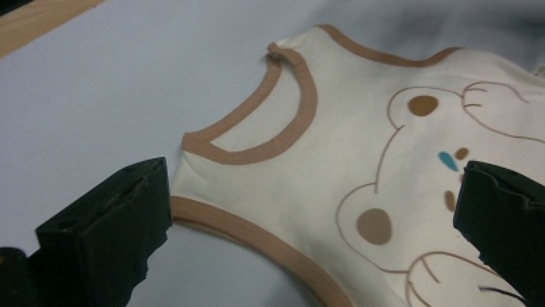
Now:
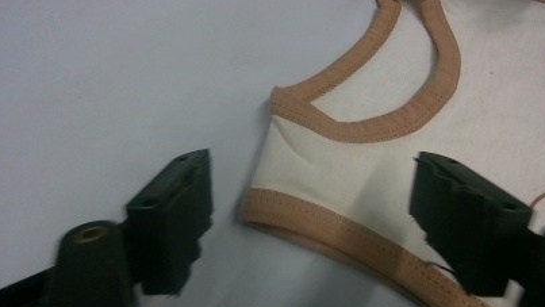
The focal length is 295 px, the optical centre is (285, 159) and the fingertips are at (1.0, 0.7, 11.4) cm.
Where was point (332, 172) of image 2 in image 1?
[217, 183]
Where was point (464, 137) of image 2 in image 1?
[311, 156]
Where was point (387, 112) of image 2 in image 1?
[261, 144]
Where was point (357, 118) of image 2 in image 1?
[242, 148]
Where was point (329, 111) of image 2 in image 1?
[223, 145]
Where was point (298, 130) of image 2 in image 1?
[198, 159]
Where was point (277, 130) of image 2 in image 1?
[185, 160]
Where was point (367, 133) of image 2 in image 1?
[246, 158]
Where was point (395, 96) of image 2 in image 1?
[270, 132]
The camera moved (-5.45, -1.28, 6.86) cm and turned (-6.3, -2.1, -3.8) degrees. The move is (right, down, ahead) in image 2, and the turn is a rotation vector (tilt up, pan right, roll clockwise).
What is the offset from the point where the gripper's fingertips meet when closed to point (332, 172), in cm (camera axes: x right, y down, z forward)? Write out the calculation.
In image 1: (217, 183)
Lens distortion: small
Without the rotation = (217, 183) rotated by (6.3, 2.1, 3.8) degrees = (228, 146)
Parallax in x = 228 - 332 = -104 px
Pixels from centre = 228 - 285 = -57 px
Depth = (focal length × move right - pixels from centre × move ahead) / parallax = (295 × (-5.45) - (-57) × 6.86) / (-104) = (-1607.75 - (-391.02)) / (-104) = -1216.73 / (-104) = 11.7 cm
Right of the camera = (x - centre x) × depth / focal length = (332 - 285) × 11.7 / 295 = 1.9 cm
Down from the camera = (y - centre y) × depth / focal length = (172 - 159) × 11.7 / 295 = 0.5 cm
Offset = (right, down, depth) - fingertips = (1.9, 0.5, 11.7) - (1.0, 0.7, 11.4) = (0.9, -0.2, 0.3) cm
If I closed now, would that point be between the fingertips? yes
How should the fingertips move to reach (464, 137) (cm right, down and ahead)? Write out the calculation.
In image 1: (311, 156)
Lens distortion: small
Without the rotation = (311, 156) rotated by (6.3, 2.1, 3.8) degrees = (323, 125)
Parallax in x = 323 - 464 = -141 px
Pixels from centre = 323 - 285 = 38 px
Depth = (focal length × move right - pixels from centre × move ahead) / parallax = (295 × (-5.45) - 38 × 6.86) / (-141) = (-1607.75 - 260.68) / (-141) = -1868.43 / (-141) = 13.3 cm
Right of the camera = (x - centre x) × depth / focal length = (464 - 285) × 13.3 / 295 = 8.1 cm
Down from the camera = (y - centre y) × depth / focal length = (137 - 159) × 13.3 / 295 = -1.0 cm
Offset = (right, down, depth) - fingertips = (8.1, -1.0, 13.3) - (1.0, 0.7, 11.4) = (7.1, -1.7, 1.9) cm
If I closed now, would that point be between the fingertips? no
